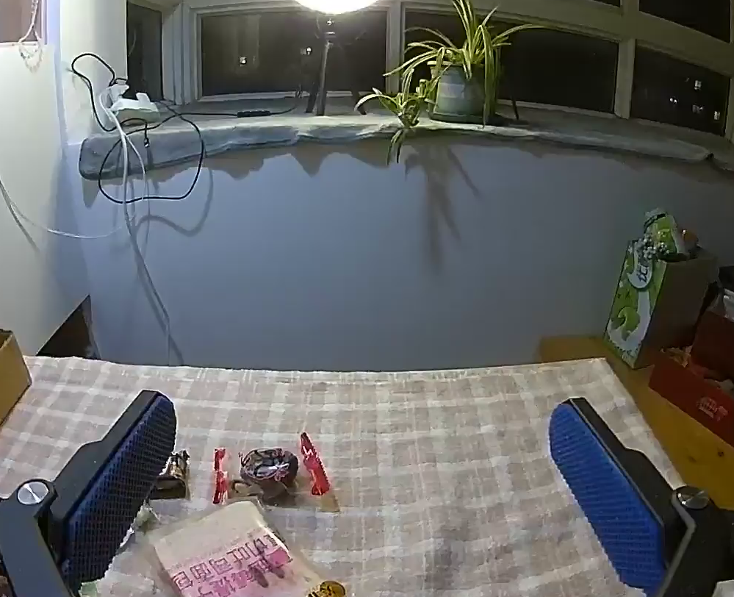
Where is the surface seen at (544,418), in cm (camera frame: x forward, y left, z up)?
(39.3, -16.8, -11.5)

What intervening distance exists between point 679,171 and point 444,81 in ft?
1.869

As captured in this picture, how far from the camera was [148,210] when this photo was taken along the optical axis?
766 mm

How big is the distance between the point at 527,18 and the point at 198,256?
139.4 centimetres

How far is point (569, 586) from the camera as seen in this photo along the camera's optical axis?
0.239 meters

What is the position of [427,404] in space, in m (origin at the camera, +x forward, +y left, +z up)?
(0.414, -0.057, -0.099)

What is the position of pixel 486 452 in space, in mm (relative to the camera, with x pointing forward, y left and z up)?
(360, -102, -132)

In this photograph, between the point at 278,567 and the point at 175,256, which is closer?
the point at 278,567

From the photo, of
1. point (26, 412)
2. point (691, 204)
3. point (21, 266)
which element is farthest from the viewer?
point (691, 204)

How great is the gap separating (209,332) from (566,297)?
0.756 meters

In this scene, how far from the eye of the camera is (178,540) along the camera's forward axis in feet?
0.790

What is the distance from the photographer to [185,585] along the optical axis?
0.683ft

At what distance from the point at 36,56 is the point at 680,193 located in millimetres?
1324

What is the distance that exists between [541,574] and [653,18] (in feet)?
6.576

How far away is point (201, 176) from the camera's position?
0.746 m

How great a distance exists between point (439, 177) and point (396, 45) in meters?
0.848

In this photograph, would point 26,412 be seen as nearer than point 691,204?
Yes

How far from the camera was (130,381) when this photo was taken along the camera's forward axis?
0.417 meters

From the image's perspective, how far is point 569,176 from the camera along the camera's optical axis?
78.4 cm

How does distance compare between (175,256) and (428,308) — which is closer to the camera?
(175,256)

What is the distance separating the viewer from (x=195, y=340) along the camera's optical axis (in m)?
0.893

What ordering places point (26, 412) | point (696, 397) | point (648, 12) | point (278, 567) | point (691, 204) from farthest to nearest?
point (648, 12) → point (691, 204) → point (696, 397) → point (26, 412) → point (278, 567)

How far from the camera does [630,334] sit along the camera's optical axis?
34.02 inches
